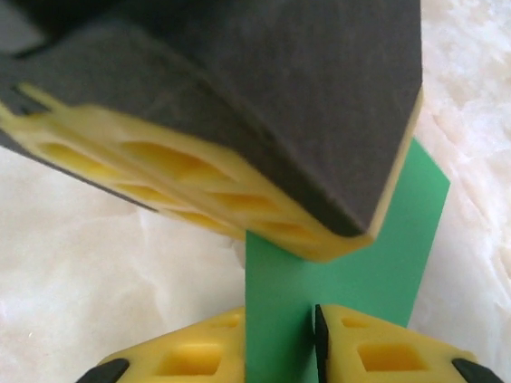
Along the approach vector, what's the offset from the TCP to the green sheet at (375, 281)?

24 millimetres

